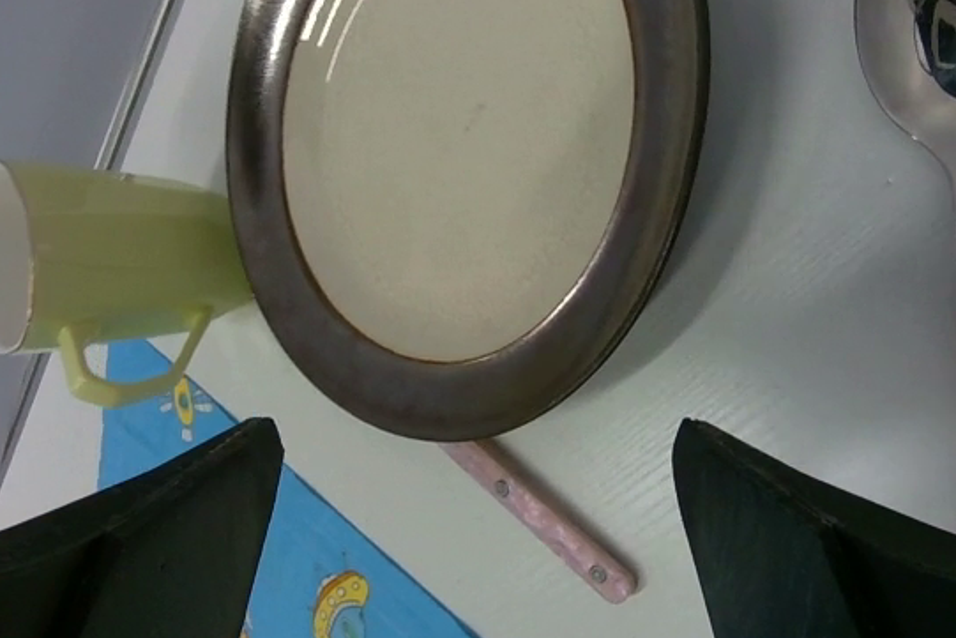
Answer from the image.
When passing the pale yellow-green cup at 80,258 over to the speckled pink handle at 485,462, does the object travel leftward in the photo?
no
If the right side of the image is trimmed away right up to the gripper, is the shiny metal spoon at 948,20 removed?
yes
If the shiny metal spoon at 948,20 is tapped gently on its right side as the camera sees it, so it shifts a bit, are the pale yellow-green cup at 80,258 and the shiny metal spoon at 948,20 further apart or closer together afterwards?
closer together
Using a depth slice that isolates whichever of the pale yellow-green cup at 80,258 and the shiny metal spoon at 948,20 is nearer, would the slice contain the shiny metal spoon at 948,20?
yes
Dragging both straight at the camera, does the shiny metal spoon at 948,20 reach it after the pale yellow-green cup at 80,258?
no
